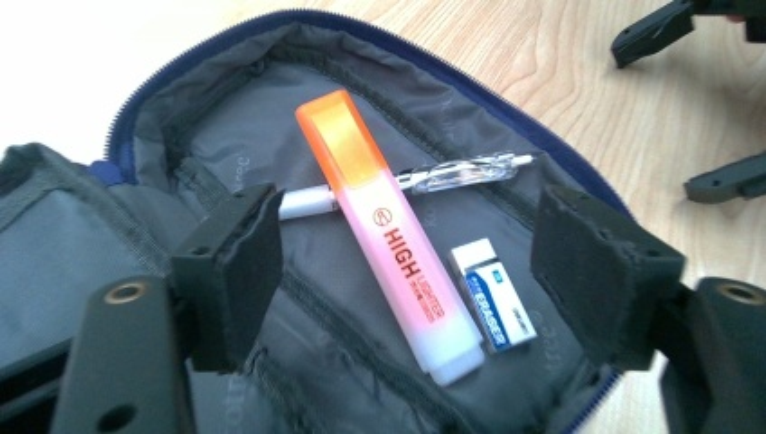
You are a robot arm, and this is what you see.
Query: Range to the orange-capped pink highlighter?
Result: Approximately 0.151 m.
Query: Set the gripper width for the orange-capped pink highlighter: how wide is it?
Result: 0.024 m wide.
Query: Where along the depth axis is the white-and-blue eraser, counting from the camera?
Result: Roughly 0.155 m.
